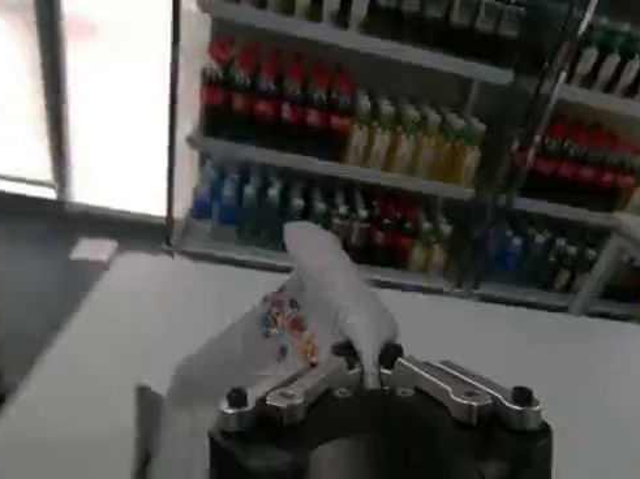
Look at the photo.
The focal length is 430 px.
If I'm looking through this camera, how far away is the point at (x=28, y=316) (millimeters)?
1513 millimeters.
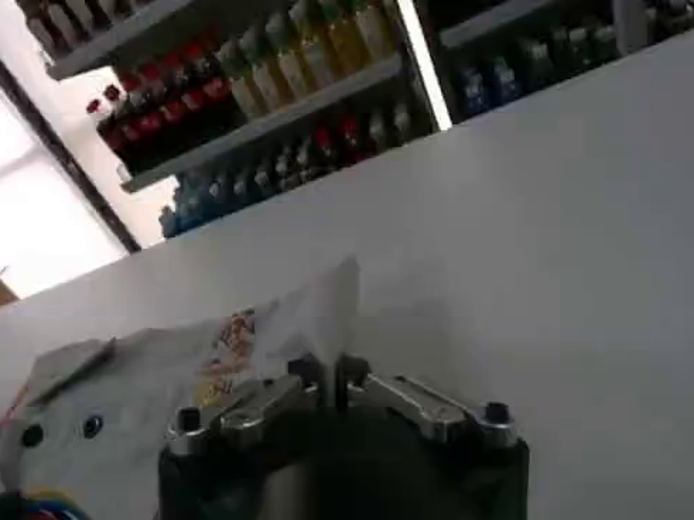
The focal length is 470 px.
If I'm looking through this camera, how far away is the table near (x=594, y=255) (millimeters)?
266 millimeters.
